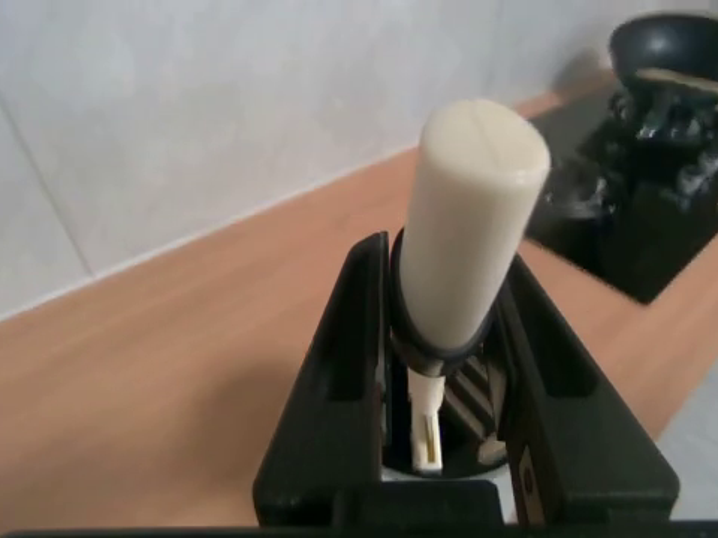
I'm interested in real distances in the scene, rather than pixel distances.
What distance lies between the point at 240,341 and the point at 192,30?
1.207 ft

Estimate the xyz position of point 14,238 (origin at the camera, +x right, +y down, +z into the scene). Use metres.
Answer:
(-0.393, -0.035, 0.584)

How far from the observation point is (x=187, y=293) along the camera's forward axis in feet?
2.060

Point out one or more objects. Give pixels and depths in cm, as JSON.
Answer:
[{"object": "pan", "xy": [690, 53], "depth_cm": 98.3}]

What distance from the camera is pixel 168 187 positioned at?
0.674 meters

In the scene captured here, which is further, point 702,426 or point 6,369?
point 702,426

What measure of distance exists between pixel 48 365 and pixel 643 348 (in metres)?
0.683

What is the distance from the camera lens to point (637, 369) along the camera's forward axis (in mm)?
545

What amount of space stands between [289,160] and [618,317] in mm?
534

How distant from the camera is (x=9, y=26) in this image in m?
0.482

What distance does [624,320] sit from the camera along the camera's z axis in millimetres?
604

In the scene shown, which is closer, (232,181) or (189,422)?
(189,422)

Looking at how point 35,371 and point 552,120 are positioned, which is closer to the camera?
point 35,371

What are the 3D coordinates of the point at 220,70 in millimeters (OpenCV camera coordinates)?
(-174, -251, 633)

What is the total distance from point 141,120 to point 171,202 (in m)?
0.121

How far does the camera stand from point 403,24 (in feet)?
2.574

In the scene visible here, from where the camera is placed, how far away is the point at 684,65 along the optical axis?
3.242 feet

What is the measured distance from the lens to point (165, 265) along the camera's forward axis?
671 mm
